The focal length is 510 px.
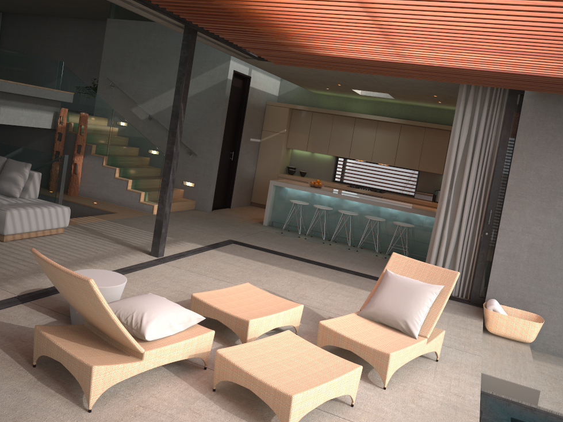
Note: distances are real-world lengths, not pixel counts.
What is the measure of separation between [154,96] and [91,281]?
8.60 m

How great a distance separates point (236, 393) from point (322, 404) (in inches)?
24.0

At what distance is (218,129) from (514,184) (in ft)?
19.5

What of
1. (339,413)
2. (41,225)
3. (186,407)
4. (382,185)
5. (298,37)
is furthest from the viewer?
(382,185)

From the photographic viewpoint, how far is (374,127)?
1136 cm

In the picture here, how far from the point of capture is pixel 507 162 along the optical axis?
259 inches

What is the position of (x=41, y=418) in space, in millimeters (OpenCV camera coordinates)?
(-1359, 1169, 2983)

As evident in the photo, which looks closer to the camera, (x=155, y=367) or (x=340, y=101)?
(x=155, y=367)

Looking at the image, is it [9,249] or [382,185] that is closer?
[9,249]

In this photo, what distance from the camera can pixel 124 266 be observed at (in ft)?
19.6

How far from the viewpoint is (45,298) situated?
4.71 m

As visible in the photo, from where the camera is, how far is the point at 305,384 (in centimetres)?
329

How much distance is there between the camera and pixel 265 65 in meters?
8.67

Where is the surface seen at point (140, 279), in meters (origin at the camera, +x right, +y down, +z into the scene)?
(-1.55, 0.75, 5.65)

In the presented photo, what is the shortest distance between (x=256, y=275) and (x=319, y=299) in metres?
0.98

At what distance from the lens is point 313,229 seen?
934 cm

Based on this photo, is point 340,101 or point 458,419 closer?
point 458,419

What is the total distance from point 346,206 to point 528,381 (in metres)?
4.97

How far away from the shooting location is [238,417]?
131 inches

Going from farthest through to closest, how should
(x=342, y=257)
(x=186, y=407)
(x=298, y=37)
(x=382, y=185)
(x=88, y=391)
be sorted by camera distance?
(x=382, y=185) → (x=342, y=257) → (x=298, y=37) → (x=186, y=407) → (x=88, y=391)

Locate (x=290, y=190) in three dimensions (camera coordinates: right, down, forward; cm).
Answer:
(17, -40, 999)

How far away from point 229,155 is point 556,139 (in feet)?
22.3

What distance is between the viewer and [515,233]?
640 cm
